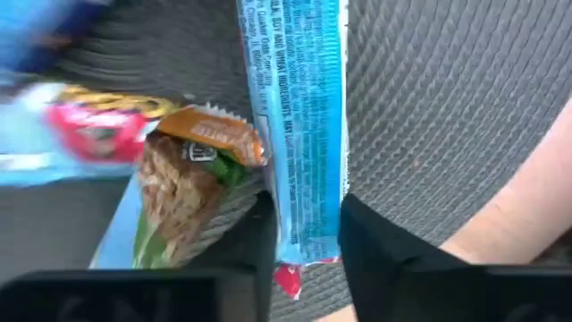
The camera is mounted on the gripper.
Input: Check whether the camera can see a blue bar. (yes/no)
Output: Yes.
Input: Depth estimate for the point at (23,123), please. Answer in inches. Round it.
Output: 4 in.
